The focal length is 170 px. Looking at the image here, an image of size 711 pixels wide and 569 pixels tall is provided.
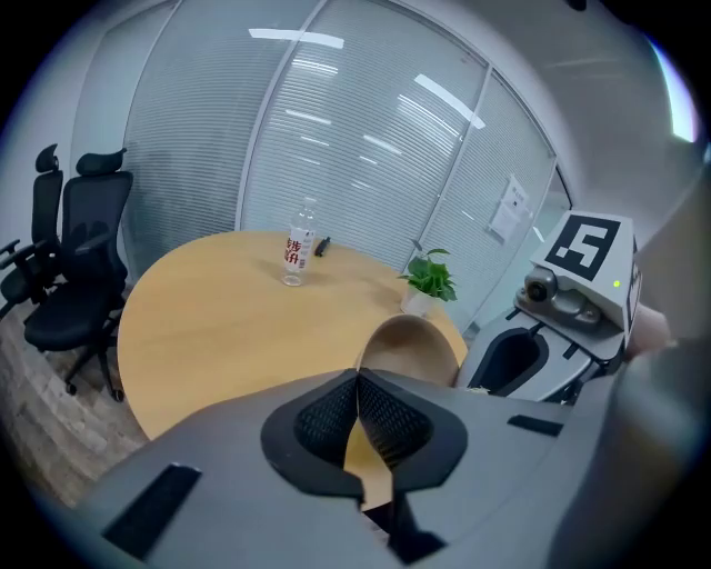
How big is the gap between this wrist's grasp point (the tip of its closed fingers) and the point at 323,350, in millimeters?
214

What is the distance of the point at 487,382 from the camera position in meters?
0.11

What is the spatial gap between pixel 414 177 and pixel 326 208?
0.53 meters

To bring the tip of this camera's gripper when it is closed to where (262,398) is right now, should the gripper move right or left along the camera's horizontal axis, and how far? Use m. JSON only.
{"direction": "left", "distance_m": 0.050}

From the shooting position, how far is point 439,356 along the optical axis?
0.488 ft

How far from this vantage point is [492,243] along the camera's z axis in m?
1.06

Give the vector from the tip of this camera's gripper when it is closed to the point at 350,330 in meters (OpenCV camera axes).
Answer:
(-0.018, 0.048, 0.263)

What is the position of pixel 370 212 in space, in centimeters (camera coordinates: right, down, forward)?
(8.6, -40.8, 88.6)

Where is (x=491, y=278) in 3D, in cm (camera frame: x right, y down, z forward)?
(118.9, -6.7, 122.5)

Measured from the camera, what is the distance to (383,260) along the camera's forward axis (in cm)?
103.6

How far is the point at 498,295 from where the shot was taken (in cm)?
133.8

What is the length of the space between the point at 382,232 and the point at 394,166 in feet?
1.24

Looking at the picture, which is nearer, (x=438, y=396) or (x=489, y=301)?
(x=438, y=396)

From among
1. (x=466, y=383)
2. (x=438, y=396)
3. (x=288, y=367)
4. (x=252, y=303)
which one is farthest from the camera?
(x=252, y=303)

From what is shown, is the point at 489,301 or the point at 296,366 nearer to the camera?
the point at 296,366

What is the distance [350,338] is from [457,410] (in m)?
0.31

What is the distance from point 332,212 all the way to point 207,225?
0.77 metres

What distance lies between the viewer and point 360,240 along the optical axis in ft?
3.13

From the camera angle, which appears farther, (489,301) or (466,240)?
(489,301)

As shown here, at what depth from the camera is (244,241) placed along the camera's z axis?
0.56 m

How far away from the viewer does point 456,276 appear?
1165 millimetres

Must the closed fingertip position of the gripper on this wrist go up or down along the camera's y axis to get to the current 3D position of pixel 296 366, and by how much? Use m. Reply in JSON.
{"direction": "down", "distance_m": 0.079}

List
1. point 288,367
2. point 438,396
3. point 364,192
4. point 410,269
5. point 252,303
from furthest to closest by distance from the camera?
point 364,192 > point 410,269 > point 252,303 > point 288,367 > point 438,396

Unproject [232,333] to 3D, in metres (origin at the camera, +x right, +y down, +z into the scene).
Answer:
(-0.216, 0.085, 0.253)

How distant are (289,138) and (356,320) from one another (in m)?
0.92

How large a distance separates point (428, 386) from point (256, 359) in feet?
0.85

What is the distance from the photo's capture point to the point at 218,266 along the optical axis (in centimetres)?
38.6
